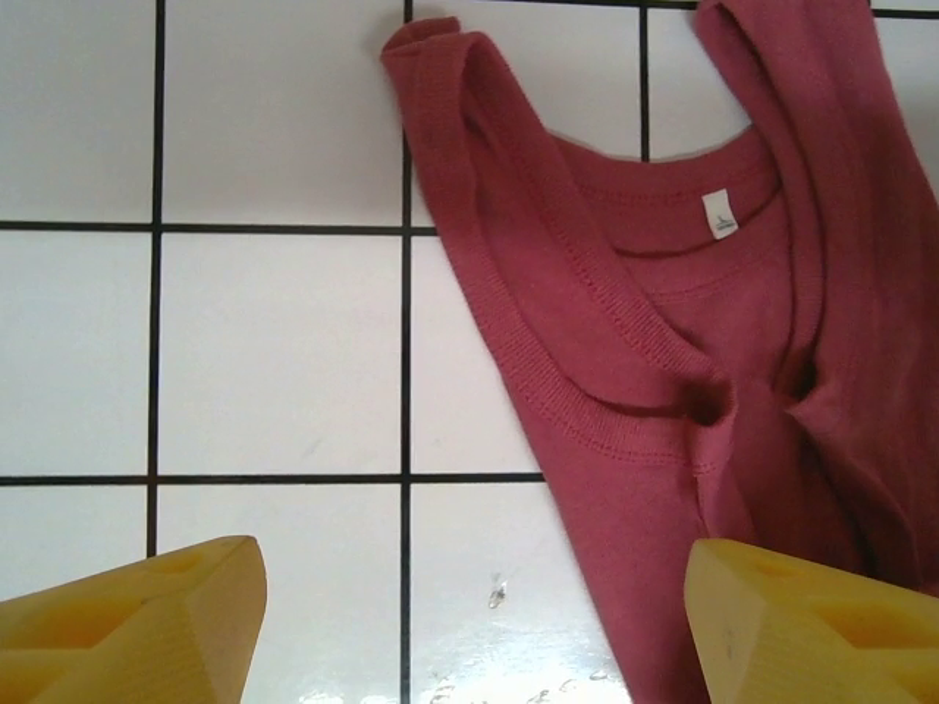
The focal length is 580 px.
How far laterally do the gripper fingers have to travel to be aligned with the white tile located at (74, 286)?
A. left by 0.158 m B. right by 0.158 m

A

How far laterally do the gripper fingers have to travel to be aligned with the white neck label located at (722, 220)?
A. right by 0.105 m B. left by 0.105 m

A

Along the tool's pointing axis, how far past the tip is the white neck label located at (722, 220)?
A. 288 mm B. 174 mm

B

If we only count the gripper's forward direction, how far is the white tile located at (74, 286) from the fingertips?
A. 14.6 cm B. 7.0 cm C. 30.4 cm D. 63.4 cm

A

